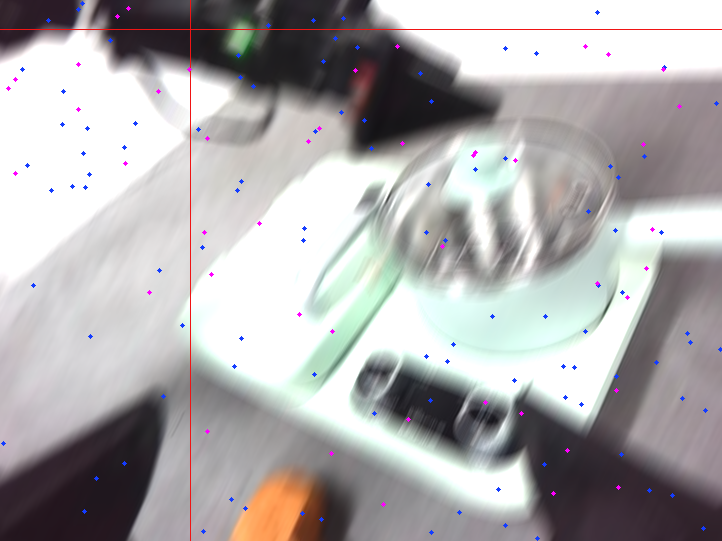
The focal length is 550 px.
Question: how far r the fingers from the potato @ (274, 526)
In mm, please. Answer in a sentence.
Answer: It measures 300 millimeters.

